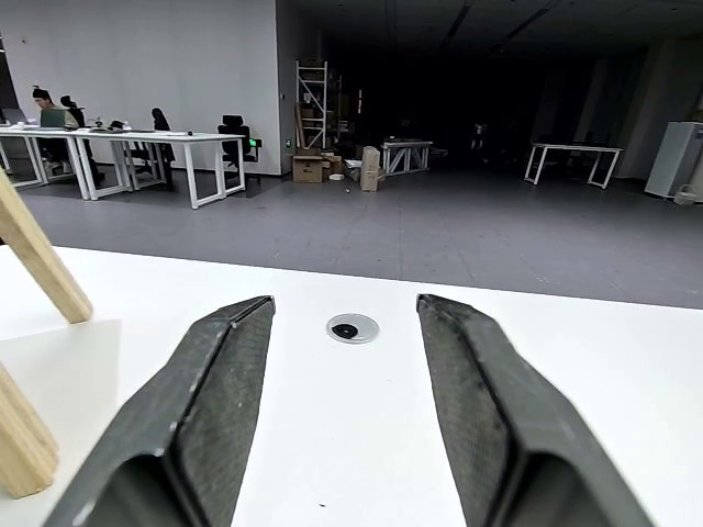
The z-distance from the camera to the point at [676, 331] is three hundred ninety-five millimetres.
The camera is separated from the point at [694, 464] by two hundred thirty-seven millimetres.
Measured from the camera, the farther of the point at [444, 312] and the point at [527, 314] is the point at [527, 314].
